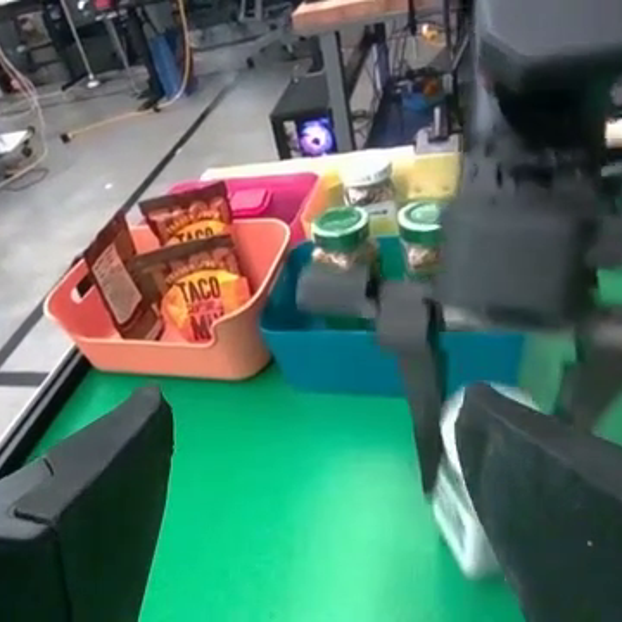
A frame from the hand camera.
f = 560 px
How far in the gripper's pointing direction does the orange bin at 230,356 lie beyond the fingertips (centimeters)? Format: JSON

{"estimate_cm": 32.8}

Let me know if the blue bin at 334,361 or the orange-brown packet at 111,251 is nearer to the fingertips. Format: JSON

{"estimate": "blue bin"}

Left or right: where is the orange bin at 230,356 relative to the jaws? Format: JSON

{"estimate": "left"}

